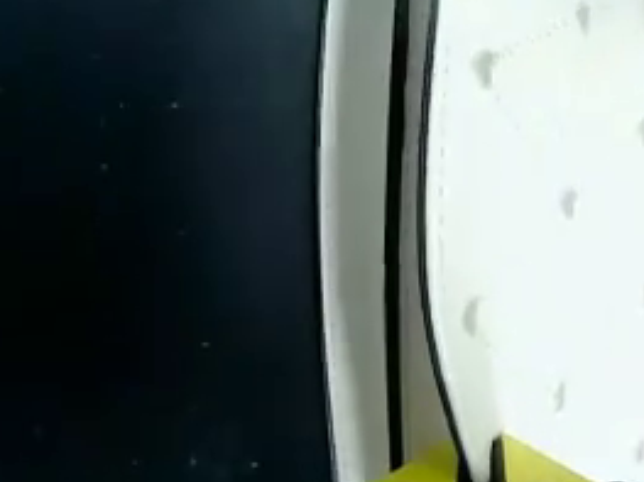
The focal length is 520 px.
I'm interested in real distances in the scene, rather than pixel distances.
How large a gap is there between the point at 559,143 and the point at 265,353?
0.283 ft

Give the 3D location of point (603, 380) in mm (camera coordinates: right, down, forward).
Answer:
(76, 40, 125)

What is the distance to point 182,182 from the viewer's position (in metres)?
0.111

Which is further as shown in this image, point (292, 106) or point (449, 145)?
point (292, 106)

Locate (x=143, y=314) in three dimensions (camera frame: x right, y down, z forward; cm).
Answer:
(-3.8, 1.5, 10.4)

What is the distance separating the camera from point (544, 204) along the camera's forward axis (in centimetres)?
11.4

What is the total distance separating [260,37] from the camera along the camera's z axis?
122 millimetres

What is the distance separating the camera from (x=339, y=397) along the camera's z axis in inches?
4.71

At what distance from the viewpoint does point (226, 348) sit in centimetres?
11.1

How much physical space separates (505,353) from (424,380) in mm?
21

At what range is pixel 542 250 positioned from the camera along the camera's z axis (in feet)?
0.371

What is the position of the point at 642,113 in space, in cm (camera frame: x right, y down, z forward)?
(9.7, -4.1, 13.4)

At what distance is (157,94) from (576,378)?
124mm

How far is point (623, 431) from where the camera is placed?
0.130 metres

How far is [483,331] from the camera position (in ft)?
0.338

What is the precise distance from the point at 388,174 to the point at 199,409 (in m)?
0.073

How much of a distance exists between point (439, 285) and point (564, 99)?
6.2 centimetres

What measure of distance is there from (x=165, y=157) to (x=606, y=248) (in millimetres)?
115

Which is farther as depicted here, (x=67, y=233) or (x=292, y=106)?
(x=292, y=106)

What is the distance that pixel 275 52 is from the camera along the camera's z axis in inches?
4.85

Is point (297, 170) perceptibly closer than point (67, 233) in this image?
No
